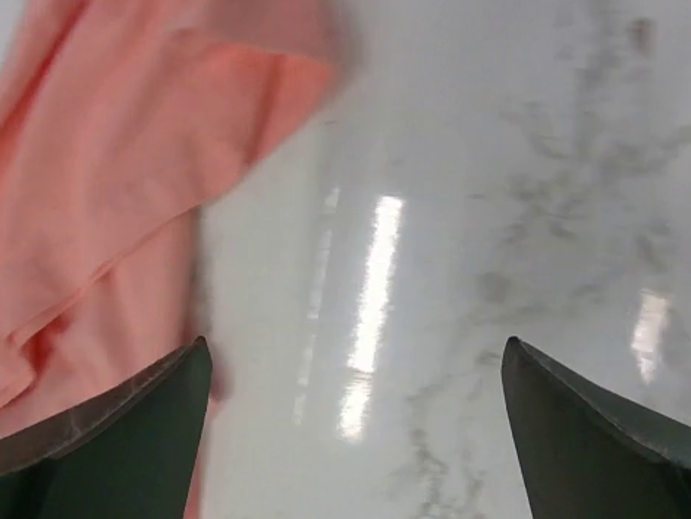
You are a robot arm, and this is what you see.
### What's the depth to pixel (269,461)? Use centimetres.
about 28.3 centimetres

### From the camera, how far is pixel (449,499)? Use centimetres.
about 24.9 centimetres

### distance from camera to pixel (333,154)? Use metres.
about 0.254 metres

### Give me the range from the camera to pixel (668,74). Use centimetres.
about 20.1 centimetres

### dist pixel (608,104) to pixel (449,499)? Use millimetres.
about 175 millimetres

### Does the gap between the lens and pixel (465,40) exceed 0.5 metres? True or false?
false

